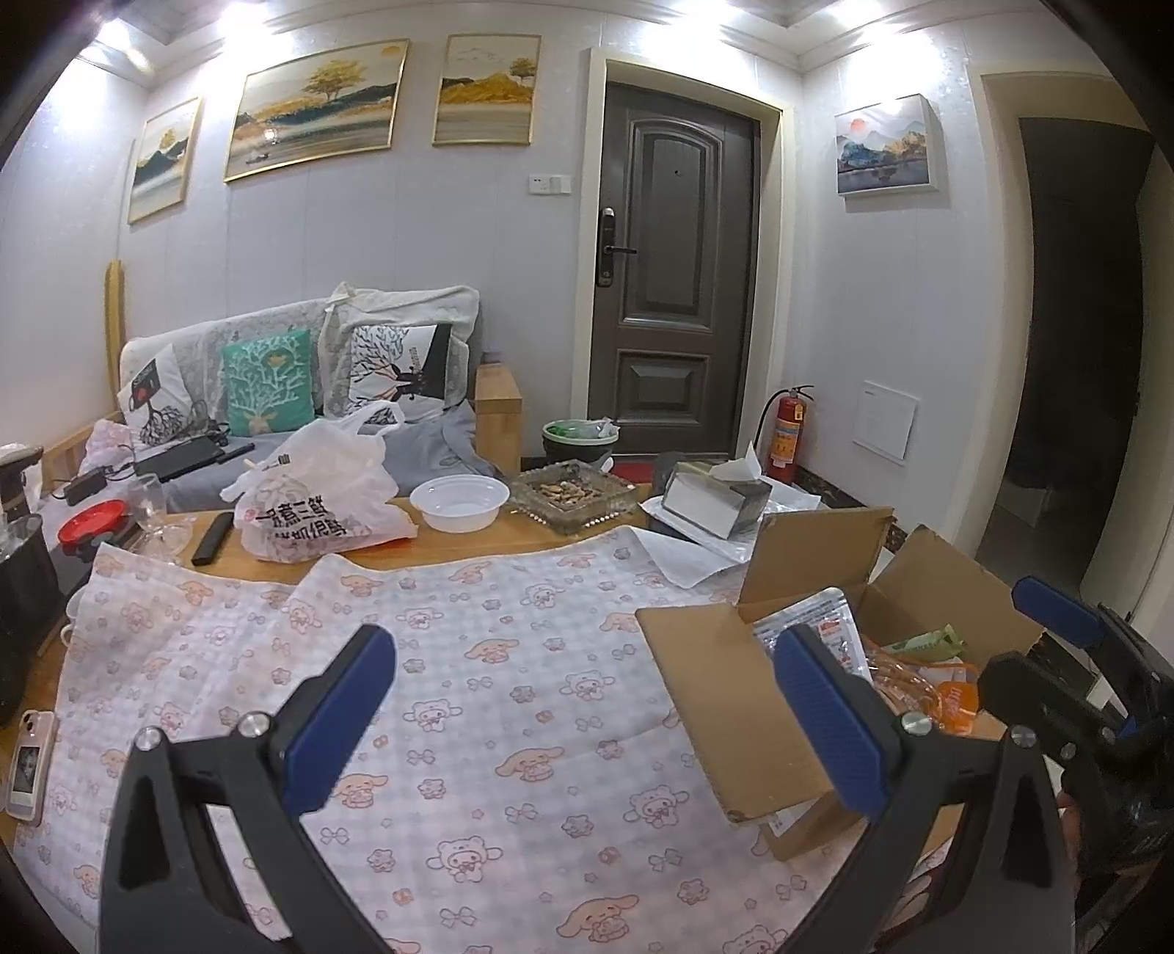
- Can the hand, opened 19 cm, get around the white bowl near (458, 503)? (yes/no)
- Yes
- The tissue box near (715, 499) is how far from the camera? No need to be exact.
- Roughly 54 cm.
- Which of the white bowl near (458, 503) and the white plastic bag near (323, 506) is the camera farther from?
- I think the white bowl.
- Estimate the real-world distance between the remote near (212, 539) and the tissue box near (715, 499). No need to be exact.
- They're about 72 cm apart.
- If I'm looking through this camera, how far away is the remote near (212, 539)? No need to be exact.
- Around 50 cm.
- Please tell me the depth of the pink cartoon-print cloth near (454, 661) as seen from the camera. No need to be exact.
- About 38 cm from the camera.
